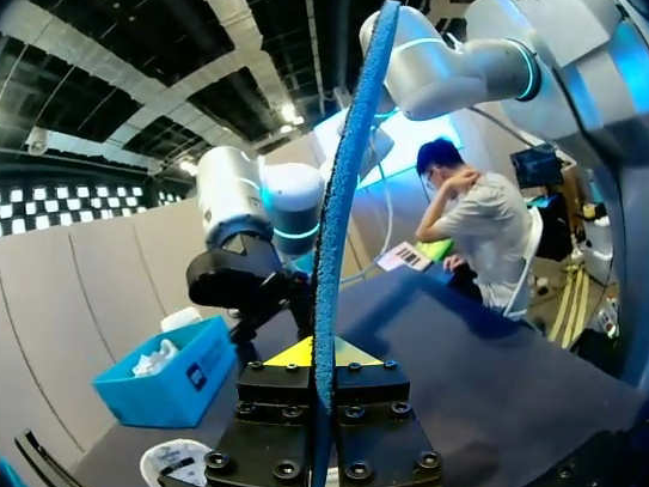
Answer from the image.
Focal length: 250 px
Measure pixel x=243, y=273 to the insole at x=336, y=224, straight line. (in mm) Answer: approx 186 mm
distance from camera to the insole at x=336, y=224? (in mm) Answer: Roughly 76 mm from the viewpoint.
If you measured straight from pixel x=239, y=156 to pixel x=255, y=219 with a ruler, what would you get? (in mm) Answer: Close to 145 mm.
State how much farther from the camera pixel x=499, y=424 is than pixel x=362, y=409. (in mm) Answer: Pixel x=499, y=424 sits 117 mm further back.
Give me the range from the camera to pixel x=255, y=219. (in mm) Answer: Estimated at 307 mm.
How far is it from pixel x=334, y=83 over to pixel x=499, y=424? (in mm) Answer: ~6734 mm
